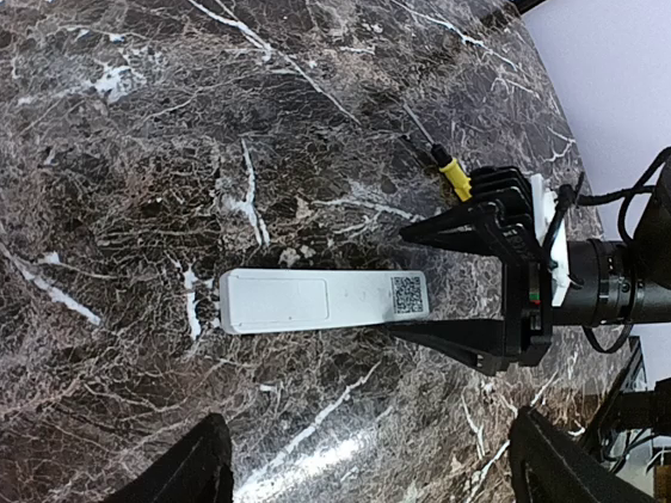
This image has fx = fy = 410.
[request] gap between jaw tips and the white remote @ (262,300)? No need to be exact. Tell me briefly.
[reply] Roughly 14 cm.
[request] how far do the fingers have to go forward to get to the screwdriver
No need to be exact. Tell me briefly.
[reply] 29 cm forward.
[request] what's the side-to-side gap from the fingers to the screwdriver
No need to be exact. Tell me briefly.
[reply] About 7 cm right.
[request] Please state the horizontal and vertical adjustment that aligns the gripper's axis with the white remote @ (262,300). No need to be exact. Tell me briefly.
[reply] The gripper should go 6 cm left and 4 cm down.
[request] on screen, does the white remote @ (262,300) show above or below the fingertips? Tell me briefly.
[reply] In the photo, the white remote @ (262,300) is above the fingertips.
